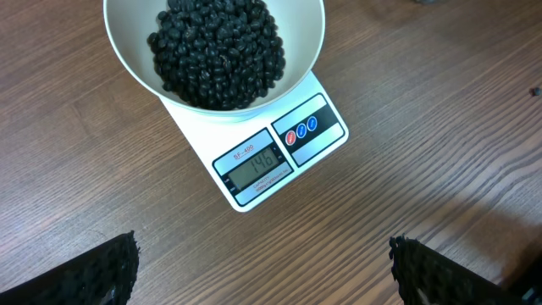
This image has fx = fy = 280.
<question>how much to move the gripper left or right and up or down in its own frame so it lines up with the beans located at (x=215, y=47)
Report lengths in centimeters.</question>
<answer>left: 5.1 cm, up: 4.9 cm</answer>
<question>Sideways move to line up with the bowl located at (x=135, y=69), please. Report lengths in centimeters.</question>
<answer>left: 10.2 cm</answer>
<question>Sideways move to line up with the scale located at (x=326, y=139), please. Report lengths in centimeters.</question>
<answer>right: 5.9 cm</answer>
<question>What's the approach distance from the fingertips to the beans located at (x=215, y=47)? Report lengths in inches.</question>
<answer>7.7 in</answer>
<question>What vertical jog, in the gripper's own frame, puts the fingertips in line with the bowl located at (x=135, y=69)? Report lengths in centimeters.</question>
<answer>up: 3.9 cm</answer>
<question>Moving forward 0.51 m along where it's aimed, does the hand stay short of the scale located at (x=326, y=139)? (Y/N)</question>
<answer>N</answer>
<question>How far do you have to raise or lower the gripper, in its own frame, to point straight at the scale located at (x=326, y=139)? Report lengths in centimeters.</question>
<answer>down: 4.6 cm</answer>
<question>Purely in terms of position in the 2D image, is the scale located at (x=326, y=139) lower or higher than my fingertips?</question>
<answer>higher</answer>
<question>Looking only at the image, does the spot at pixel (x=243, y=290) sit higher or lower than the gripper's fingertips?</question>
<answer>lower</answer>
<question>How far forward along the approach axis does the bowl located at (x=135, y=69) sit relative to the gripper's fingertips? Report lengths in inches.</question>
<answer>5.5 in</answer>
